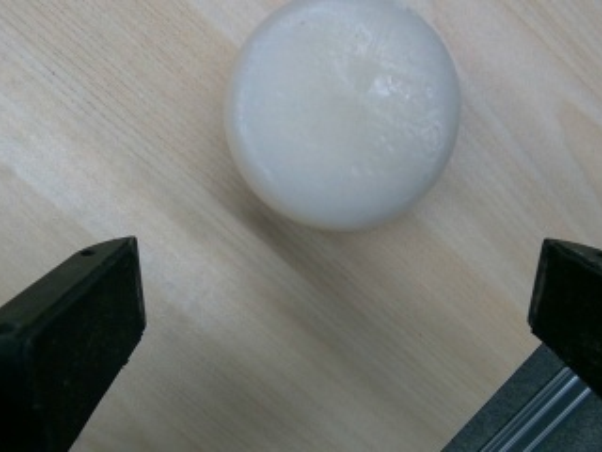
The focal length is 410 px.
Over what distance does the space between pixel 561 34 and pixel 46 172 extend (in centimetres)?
18.8

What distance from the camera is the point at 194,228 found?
0.15m

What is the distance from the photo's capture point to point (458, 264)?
15.4 cm

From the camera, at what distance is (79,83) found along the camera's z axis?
0.14 metres

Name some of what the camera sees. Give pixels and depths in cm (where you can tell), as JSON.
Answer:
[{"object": "puck", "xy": [341, 112], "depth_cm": 10.6}, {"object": "metal rail", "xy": [561, 403]}]

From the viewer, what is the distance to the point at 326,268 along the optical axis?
0.15 metres

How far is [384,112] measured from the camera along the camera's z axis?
0.11m

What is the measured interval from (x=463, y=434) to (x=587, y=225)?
3.77 inches

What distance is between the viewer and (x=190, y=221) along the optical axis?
14.5cm

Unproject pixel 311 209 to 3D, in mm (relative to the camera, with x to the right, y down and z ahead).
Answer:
(3, -4, 111)

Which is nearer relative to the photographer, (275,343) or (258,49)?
(258,49)

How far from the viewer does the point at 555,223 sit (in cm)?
15.5

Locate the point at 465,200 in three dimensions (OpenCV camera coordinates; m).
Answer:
(0.061, -0.009, 0.151)

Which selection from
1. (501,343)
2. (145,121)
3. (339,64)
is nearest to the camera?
(339,64)

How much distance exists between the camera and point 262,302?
15.1 centimetres

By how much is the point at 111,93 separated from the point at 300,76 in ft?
0.24

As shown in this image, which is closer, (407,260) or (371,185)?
(371,185)

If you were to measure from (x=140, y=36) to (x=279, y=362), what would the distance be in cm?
12.5
